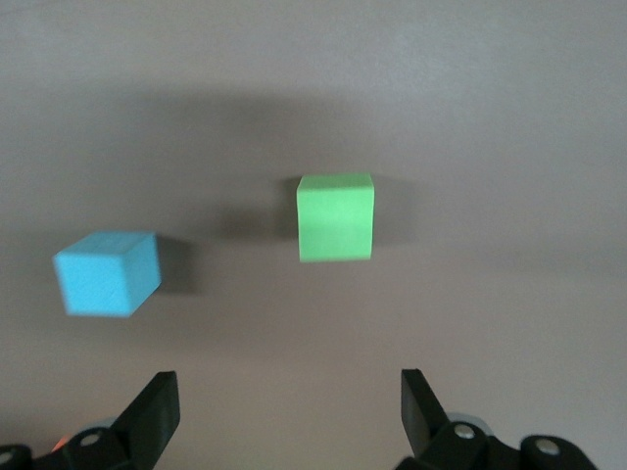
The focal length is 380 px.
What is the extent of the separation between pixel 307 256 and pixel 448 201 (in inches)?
5.56

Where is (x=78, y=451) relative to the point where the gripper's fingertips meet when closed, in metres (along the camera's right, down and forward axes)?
(-0.050, -0.004, -0.067)

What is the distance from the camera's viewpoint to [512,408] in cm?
42.7

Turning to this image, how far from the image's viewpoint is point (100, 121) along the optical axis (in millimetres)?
338

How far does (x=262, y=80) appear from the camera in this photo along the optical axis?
0.318 meters

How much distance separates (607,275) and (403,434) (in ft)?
0.921

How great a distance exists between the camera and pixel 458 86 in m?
0.311

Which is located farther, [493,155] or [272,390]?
[272,390]

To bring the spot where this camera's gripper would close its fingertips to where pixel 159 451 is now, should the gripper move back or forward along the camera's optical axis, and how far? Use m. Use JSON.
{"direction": "back", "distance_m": 0.034}

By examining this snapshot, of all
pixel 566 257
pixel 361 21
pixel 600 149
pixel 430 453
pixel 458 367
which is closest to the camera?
pixel 430 453

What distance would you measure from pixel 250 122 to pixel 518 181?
9.58 inches

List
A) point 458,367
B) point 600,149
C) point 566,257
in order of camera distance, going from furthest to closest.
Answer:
point 458,367 → point 566,257 → point 600,149

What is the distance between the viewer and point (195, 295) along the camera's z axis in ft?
1.308

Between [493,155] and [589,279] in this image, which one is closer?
[493,155]

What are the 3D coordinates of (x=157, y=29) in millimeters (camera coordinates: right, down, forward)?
(-130, -170, 308)

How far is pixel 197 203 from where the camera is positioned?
362 mm

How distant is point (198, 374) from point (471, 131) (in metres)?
0.384

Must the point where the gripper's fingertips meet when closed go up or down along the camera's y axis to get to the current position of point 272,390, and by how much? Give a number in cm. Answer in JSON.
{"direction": "down", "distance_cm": 11.8}

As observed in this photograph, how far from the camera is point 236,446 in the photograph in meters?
0.473

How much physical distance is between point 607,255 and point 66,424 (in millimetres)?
644

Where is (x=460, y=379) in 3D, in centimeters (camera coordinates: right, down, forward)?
(16.0, 15.8, 41.7)

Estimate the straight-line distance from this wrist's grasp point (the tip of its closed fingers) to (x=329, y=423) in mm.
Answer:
332

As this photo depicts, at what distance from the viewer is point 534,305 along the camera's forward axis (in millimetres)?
378

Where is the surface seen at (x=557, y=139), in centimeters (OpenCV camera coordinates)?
(20.6, -8.3, 32.0)

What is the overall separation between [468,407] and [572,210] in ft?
0.802

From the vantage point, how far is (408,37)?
0.983 ft
